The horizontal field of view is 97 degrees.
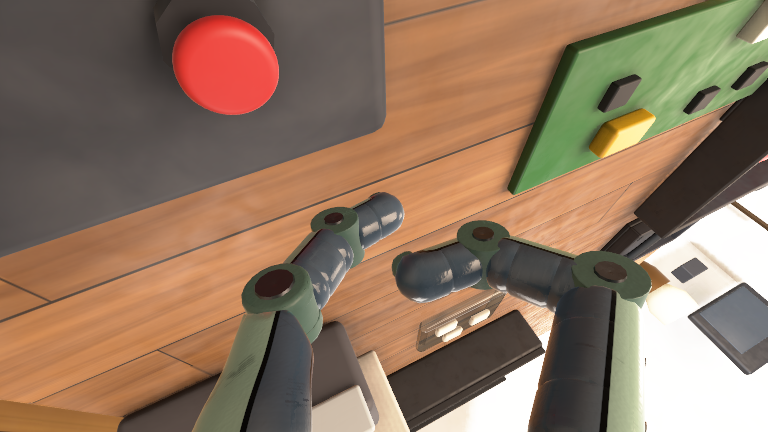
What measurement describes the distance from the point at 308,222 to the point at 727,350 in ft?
11.553

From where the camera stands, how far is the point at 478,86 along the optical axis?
0.264 metres

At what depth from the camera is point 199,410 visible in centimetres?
41.9

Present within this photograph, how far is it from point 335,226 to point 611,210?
0.794 m

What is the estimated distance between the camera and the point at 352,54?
13.9 cm

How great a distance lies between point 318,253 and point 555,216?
593 millimetres

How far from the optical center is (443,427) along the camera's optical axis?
2.656m

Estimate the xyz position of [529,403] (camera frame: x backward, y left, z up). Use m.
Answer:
(-2.736, -1.173, -1.511)

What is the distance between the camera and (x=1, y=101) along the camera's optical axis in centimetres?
10.2

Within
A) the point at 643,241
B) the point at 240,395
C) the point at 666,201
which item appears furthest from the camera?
the point at 643,241

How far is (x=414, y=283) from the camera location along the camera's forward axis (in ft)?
0.212

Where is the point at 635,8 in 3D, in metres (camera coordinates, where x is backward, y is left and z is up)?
(-0.276, -0.204, 0.169)

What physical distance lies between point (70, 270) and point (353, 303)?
0.314 m

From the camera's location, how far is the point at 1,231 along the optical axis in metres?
0.131

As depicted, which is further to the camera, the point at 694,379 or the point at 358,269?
the point at 694,379

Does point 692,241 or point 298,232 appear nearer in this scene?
point 298,232

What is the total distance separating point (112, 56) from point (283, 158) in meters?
0.072

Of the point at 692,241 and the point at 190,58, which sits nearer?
the point at 190,58

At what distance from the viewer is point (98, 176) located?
131mm

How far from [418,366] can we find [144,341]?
804 mm

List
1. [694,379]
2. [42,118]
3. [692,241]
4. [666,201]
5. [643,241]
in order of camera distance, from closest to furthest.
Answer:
[42,118], [666,201], [643,241], [694,379], [692,241]

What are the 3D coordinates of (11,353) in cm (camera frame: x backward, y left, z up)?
(-26.0, 28.5, -10.5)

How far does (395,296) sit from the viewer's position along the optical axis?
53.0 cm
